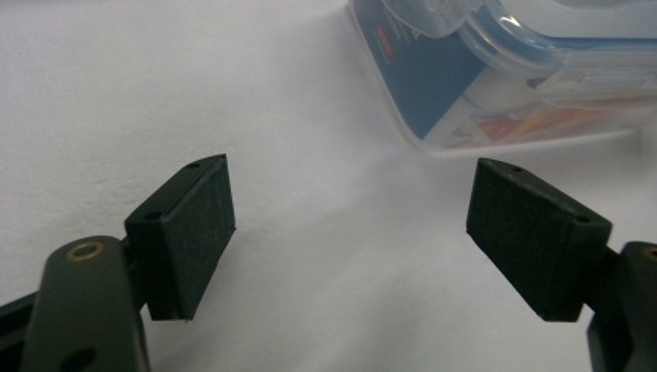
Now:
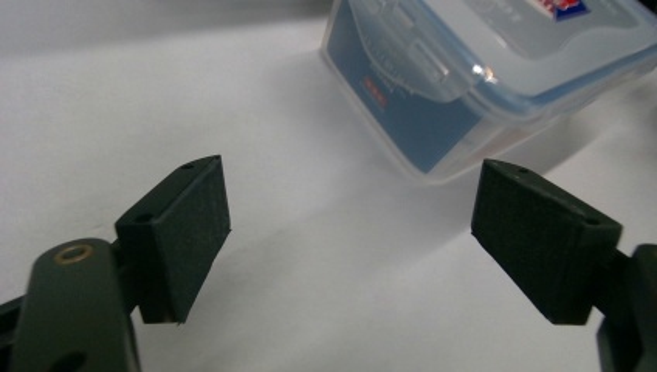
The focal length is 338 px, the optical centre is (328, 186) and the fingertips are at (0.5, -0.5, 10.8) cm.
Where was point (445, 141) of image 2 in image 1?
[444, 98]
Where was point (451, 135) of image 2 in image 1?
[451, 89]
